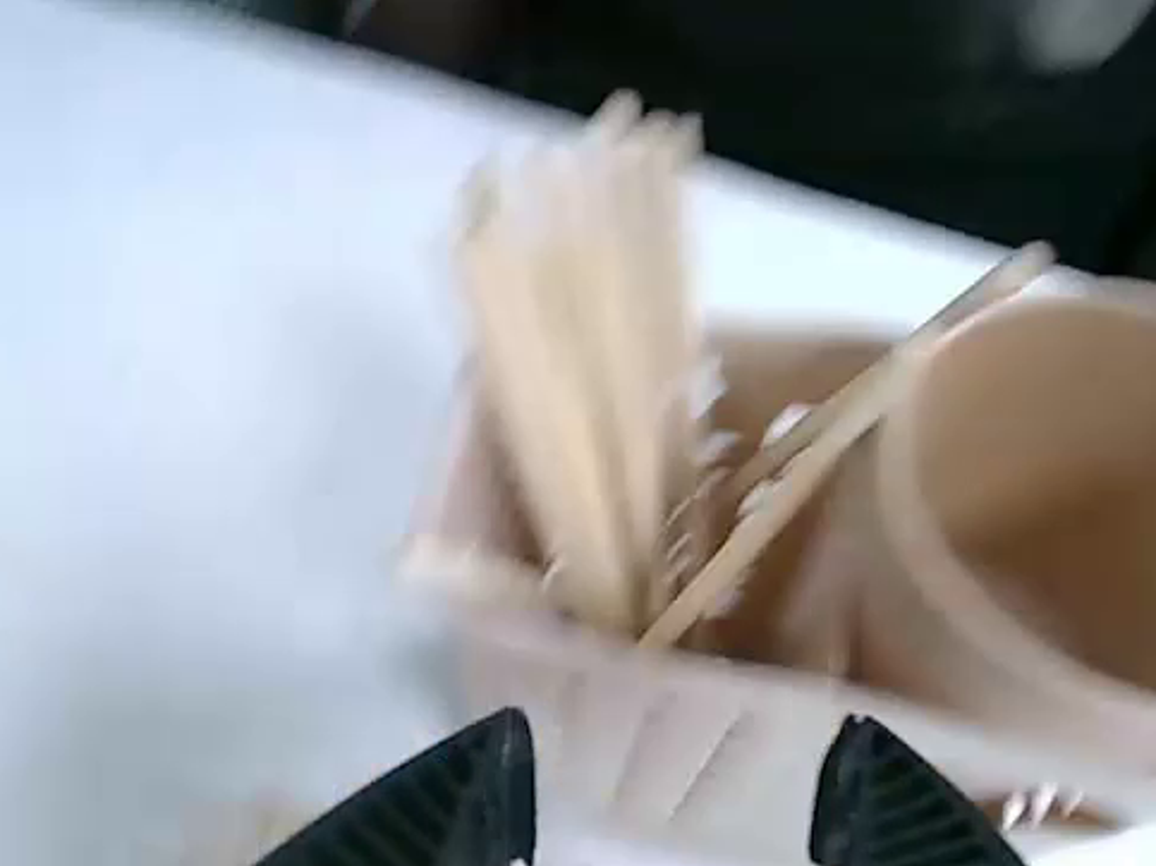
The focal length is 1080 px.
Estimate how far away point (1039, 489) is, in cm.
22.7
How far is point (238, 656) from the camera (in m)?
0.34
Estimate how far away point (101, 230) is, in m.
0.41
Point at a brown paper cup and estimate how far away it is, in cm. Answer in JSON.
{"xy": [1085, 513], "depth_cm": 22.5}
